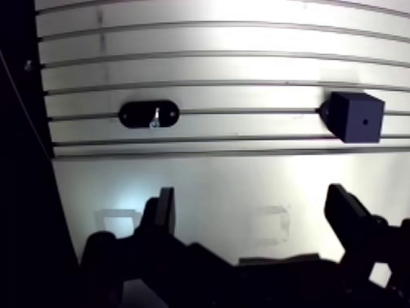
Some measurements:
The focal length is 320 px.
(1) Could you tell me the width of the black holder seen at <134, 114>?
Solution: The estimated width of the black holder seen at <134, 114> is 4.4 centimeters.
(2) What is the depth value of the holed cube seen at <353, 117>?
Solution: Along the camera's viewing axis, the holed cube seen at <353, 117> is 46.9 centimeters out.
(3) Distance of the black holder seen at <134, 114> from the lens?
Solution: The range from the camera to the black holder seen at <134, 114> is 52.2 centimeters.
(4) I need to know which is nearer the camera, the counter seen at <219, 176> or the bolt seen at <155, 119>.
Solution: Between the bolt seen at <155, 119> and the counter seen at <219, 176>, the nearer to the camera turns out to be the bolt.
